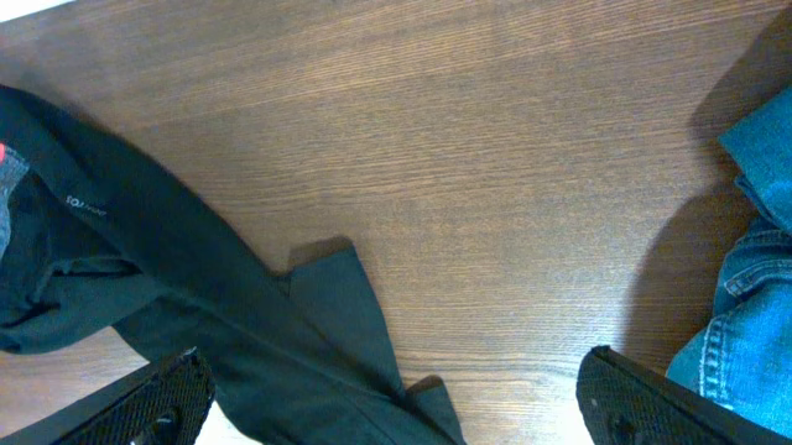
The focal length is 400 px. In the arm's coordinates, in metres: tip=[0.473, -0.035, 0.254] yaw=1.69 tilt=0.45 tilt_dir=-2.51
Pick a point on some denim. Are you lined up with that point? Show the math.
Denim: pixel (733, 364)
Where the gripper would land: (464, 249)
Error right in the picture ≈ 0.172 m
Error up in the picture ≈ -0.061 m
Picture right, in the arm's axes = (cos(yaw), sin(yaw)) = (cos(1.69), sin(1.69)) = (-0.119, 0.993)
Picture up, in the arm's axes = (-sin(yaw), cos(yaw)) = (-0.993, -0.119)
Move = error right * picture right + error up * picture up = 0.172 * (-0.119, 0.993) + (-0.061) * (-0.993, -0.119) = (0.040, 0.178) m
New position = tip + move = (0.473, -0.035) + (0.040, 0.178) = (0.513, 0.143) m
Distance to move = sqrt(0.040^2 + 0.178^2) = 0.182 m
Lined up (within 0.02 m)? 0.182 >= 0.02, so no
